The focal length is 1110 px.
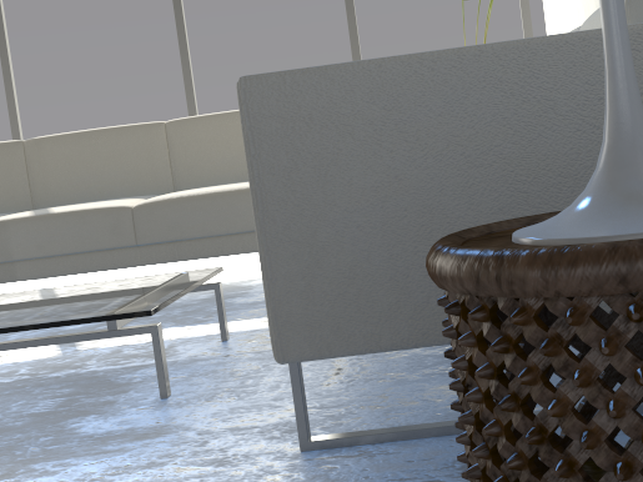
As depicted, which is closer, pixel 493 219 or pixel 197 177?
pixel 493 219

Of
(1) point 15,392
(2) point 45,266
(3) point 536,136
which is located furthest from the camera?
(2) point 45,266

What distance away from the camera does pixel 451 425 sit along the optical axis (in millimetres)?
1727

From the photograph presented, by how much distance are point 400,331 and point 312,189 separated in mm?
251

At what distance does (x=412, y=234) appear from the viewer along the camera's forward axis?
165 cm

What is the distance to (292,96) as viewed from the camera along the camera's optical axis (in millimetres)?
1648

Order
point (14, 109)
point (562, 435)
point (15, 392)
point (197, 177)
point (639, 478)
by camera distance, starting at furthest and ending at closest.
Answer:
point (14, 109) > point (197, 177) > point (15, 392) > point (562, 435) > point (639, 478)

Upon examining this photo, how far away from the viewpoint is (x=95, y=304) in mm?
2497

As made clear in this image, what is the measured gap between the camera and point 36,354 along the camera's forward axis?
10.4 ft

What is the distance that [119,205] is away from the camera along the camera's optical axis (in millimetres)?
3773

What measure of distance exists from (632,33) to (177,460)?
97cm

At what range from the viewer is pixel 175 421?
2091mm

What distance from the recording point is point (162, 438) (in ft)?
6.47

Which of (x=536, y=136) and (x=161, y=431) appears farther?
(x=161, y=431)

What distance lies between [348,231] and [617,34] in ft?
2.06

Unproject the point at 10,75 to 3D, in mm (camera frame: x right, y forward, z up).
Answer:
(-1762, 6370, 941)

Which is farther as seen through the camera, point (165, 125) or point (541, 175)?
point (165, 125)

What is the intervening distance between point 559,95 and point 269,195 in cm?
46

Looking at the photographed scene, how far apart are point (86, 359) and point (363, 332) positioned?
57.5 inches

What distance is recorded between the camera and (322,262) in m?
1.67

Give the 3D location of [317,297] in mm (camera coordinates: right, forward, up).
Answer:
(-5, 1673, -85)

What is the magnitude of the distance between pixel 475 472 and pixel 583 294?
263mm

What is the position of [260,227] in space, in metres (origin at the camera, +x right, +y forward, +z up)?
(-0.09, 1.67, 0.02)
